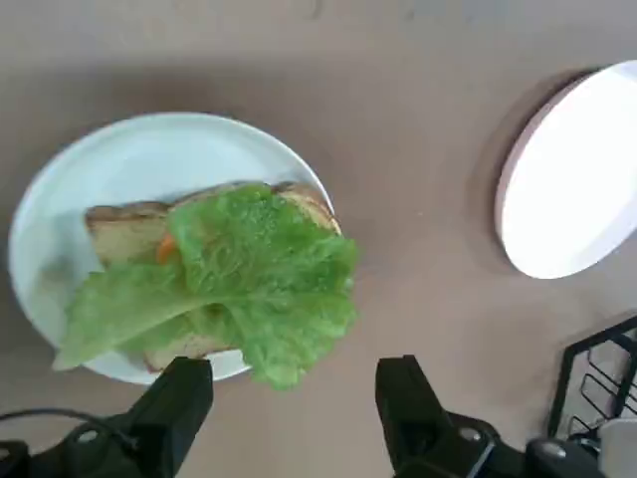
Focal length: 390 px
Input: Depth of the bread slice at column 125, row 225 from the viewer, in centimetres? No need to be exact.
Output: Somewhere near 21 cm.
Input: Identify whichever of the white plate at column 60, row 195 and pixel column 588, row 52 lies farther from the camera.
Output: Pixel column 588, row 52 is deeper.
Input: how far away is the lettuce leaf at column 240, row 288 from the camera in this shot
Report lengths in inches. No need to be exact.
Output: The depth is 9 in.
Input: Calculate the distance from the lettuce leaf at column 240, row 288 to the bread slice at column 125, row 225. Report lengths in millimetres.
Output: About 70 mm, straight-line.
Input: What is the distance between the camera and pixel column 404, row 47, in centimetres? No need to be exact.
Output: Somewhere near 24 cm.
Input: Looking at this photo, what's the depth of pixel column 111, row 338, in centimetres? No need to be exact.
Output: Pixel column 111, row 338 sits about 20 cm away.
